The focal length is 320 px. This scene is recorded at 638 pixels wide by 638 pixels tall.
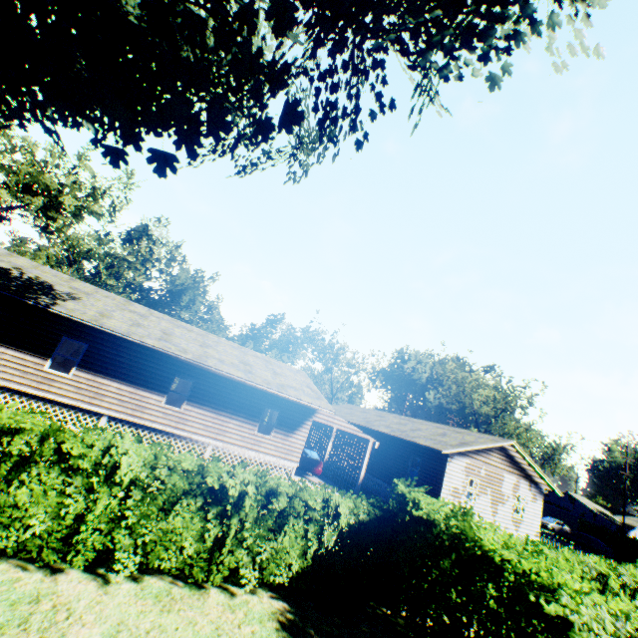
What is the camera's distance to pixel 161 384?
51.7 ft

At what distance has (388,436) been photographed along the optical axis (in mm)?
25266

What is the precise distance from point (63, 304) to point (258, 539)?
13.4m

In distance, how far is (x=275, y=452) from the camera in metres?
17.8

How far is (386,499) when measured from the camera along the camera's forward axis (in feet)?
75.0

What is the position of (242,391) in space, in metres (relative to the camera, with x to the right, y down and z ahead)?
(-4.17, 3.95, 17.44)

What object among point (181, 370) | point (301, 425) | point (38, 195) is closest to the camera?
point (181, 370)

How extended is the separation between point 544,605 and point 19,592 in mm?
7534

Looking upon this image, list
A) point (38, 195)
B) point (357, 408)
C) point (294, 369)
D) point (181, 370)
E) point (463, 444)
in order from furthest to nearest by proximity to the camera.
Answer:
point (357, 408) > point (38, 195) > point (294, 369) > point (463, 444) > point (181, 370)

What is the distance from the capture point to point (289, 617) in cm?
653

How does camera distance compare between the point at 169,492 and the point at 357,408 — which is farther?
the point at 357,408

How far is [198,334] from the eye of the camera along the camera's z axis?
797 inches

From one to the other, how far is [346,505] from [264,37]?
13.0 metres

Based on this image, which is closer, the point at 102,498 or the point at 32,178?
the point at 102,498

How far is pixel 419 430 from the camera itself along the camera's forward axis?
24.8m

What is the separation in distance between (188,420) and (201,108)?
47.1 feet

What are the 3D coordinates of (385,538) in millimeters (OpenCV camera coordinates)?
(1727, 5728, 8312)

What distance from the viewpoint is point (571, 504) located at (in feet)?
155

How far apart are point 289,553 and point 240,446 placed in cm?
1063

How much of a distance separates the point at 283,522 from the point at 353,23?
33.5ft

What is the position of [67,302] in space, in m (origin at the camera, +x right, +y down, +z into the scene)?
(-11.49, -0.75, 14.56)

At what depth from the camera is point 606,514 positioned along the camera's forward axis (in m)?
46.0

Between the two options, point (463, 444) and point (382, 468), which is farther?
point (382, 468)
